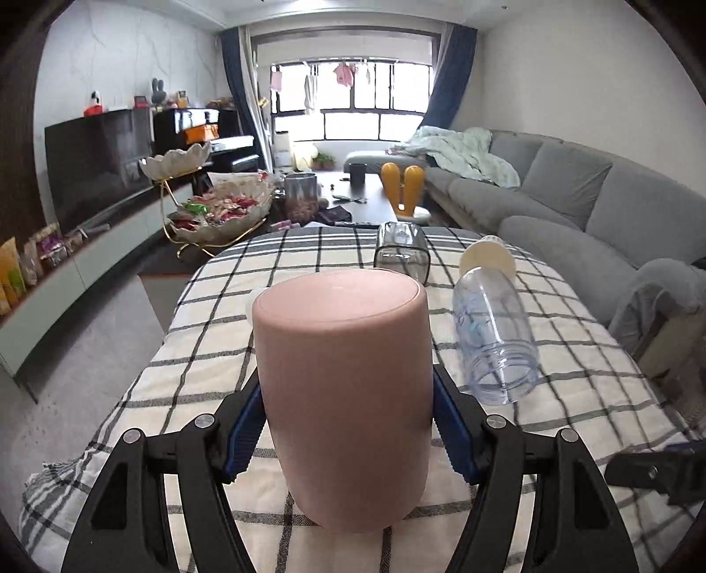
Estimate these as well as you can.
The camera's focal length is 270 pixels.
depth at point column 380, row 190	118.1 cm
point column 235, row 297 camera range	31.0 cm
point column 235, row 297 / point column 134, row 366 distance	88.7 cm
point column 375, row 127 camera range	389.7 cm
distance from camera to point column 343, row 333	7.1 cm
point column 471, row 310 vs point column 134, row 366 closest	point column 471, row 310
